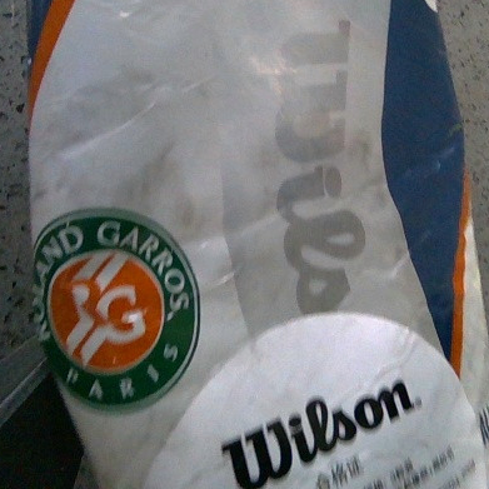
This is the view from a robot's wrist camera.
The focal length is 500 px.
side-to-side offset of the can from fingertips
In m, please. Left by 0.011 m.
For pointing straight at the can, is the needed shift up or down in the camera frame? Up.
